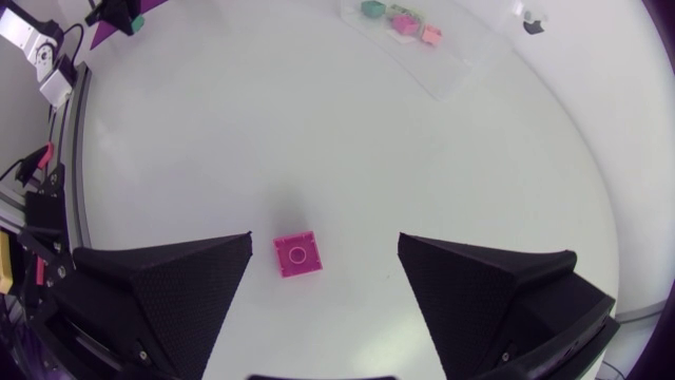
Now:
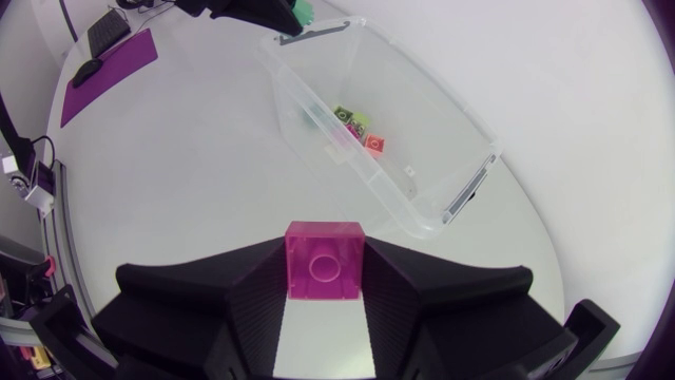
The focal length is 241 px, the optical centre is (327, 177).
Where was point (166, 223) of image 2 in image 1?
[206, 82]
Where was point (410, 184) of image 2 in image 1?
[470, 71]
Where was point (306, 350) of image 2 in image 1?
[388, 228]
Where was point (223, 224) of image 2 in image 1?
[279, 77]
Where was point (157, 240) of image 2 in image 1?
[191, 99]
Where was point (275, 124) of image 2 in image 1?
[333, 13]
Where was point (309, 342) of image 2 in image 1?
[392, 214]
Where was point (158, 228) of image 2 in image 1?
[195, 88]
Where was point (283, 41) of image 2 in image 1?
out of view
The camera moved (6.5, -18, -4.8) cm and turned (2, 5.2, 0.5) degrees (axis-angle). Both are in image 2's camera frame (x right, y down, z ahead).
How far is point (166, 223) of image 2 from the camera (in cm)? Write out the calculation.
Match in image 1: (206, 82)
Lens distortion: too large to triangulate
Depth by eye ≈ 30.0 cm
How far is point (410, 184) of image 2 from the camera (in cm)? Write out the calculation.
Match in image 1: (470, 71)
Lens distortion: too large to triangulate
Depth by eye ≈ 39.8 cm
